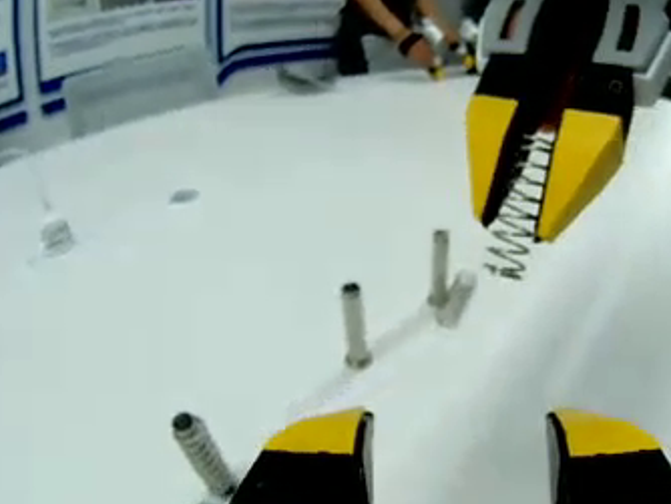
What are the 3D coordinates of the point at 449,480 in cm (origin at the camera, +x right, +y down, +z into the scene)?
(4.8, 11.4, 18.4)

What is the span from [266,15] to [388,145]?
1.987 meters

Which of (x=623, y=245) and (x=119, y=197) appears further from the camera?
(x=119, y=197)

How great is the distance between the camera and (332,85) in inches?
41.31

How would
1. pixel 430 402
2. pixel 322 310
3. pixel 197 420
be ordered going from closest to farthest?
pixel 197 420 < pixel 430 402 < pixel 322 310

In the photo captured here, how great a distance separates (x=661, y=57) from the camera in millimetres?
105

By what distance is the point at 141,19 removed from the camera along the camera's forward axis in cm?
172.5

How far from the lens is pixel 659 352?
224mm

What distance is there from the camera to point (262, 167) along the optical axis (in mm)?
582

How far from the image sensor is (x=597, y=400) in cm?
20.7

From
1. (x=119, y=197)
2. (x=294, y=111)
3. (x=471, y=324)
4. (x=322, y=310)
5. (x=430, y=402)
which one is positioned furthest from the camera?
(x=294, y=111)

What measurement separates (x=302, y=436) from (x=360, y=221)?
0.340 meters

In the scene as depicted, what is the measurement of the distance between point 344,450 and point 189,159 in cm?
61.9

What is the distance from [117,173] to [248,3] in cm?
190.5

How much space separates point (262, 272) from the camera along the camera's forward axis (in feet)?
1.179

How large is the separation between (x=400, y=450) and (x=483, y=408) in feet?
0.177

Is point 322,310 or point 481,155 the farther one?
point 322,310

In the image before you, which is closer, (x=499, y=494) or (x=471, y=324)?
(x=499, y=494)

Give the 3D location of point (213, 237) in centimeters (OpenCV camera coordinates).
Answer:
(-12.2, -1.2, 41.3)

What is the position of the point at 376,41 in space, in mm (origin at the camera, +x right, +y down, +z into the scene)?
(119, -767, 1425)

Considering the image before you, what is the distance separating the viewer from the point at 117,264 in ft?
1.243

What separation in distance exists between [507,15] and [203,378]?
26.1 cm

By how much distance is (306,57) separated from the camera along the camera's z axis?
2.474 m
